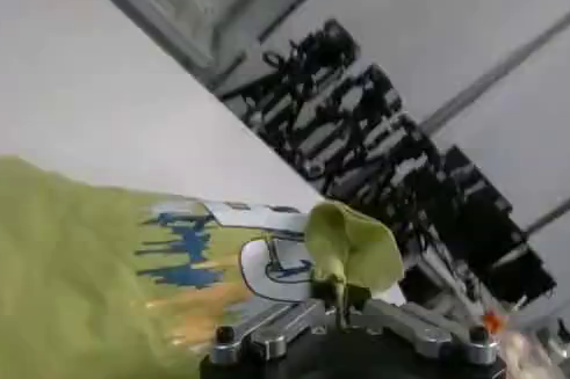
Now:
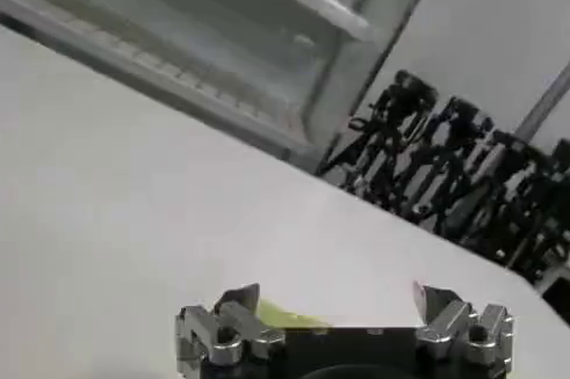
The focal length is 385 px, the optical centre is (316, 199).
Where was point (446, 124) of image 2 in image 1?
[359, 90]
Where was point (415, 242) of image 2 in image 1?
[287, 185]
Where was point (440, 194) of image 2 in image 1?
[335, 159]
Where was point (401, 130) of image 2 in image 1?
[314, 79]
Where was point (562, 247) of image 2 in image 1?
[424, 239]
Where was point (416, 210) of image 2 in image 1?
[307, 167]
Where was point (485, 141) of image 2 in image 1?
[391, 122]
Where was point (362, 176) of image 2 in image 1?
[262, 115]
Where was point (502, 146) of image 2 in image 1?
[403, 132]
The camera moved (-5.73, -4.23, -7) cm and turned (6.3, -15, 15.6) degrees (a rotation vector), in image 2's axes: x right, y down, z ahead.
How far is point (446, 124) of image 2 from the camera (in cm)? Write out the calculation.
Same point in image 1: (359, 90)
Lens distortion: small
Corrected for the turn = (359, 90) rotated by (-6.3, 15, -15.6) degrees = (436, 108)
Parallax in y = 108 - 124 = -16 px
Pixels from centre = 108 - 199 = -91 px
Depth = (focal length * move down - pixels from centre * move ahead) / parallax = (385 * (-4.23) - (-91) * (-7)) / (-16) = (-1628.55 - 637) / (-16) = -2265.55 / (-16) = 141.6 cm
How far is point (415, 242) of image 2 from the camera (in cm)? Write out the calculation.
Same point in image 1: (287, 185)
Lens distortion: small
Corrected for the turn = (287, 185) rotated by (-6.3, 15, -15.6) degrees = (391, 222)
Parallax in x = 391 - 415 = -24 px
Pixels from centre = 391 - 316 = 75 px
Depth = (focal length * move right - pixels from centre * move ahead) / parallax = (385 * (-5.73) - 75 * (-7)) / (-24) = (-2206.05 - (-525)) / (-24) = -1681.05 / (-24) = 70.0 cm
